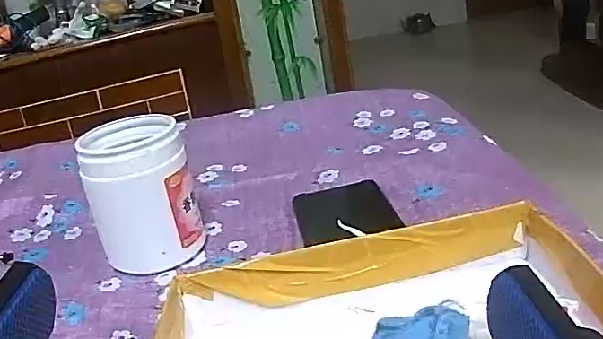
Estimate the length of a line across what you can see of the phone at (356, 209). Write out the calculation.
Physical size: about 7.9 cm
Endpoints: (297, 222), (389, 202)
Size in pixels = sqrt((389 - 297)^2 + (222 - 202)^2) = 94 px
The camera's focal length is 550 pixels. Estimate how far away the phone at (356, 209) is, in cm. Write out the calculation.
Distance from the camera = focal length * physical size / size in pixels = 550 * 7.9 / 94 = 46.2 cm
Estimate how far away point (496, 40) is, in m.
3.993
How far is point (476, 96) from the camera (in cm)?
295.3
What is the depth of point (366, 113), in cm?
69.2
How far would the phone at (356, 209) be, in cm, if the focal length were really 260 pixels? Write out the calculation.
Distance from the camera = focal length * physical size / size in pixels = 260 * 7.9 / 94 = 21.9 cm
